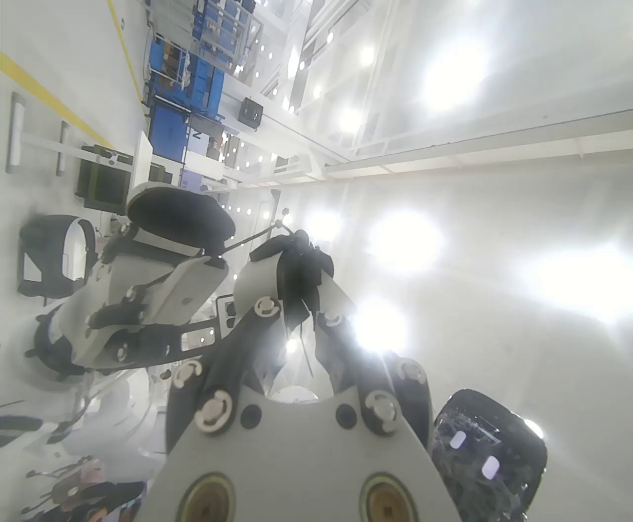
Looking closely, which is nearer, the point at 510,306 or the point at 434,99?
the point at 510,306

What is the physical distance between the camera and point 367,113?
4.68 meters

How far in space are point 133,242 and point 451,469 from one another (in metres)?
0.59

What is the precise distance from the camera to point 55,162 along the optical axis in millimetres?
1856

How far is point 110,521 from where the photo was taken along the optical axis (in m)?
2.66

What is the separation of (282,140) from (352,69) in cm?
243.1

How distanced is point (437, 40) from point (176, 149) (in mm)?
5618

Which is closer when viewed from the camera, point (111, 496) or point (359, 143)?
point (111, 496)

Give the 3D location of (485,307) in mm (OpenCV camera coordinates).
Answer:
(2519, 668, 3073)

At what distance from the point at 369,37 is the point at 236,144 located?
4256 millimetres

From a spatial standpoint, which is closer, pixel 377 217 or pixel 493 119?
pixel 493 119

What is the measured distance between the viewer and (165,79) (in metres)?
4.68

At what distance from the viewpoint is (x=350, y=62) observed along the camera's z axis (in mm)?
5019

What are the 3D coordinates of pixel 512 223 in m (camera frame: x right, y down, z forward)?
(2.801, -0.480, 2.978)

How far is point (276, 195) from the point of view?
7.11 m

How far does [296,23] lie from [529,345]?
778.2 cm

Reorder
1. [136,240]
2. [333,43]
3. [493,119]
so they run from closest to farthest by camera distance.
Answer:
[136,240]
[493,119]
[333,43]

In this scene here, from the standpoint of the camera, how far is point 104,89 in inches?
104.76

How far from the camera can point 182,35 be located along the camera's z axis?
4.13m

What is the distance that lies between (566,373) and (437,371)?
4.463ft

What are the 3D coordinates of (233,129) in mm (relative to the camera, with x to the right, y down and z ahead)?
(-1922, -3487, 5941)

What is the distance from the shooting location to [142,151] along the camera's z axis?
183.7cm

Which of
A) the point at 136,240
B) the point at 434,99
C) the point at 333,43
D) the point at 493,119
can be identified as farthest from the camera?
the point at 333,43
